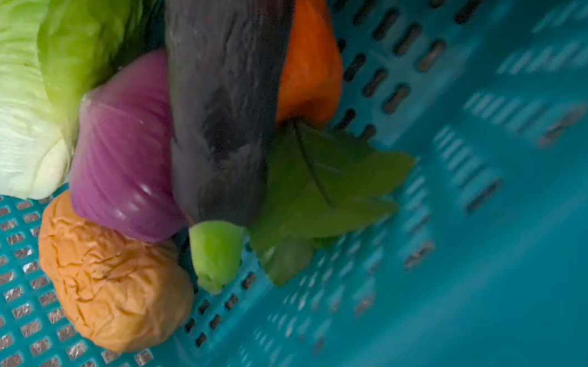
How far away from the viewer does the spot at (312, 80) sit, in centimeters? 11.9 cm
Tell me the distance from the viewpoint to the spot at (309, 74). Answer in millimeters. 118 mm
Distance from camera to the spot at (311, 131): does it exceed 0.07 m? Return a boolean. true
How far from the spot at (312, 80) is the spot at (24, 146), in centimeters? 12.8 cm
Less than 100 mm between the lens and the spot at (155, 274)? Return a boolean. false
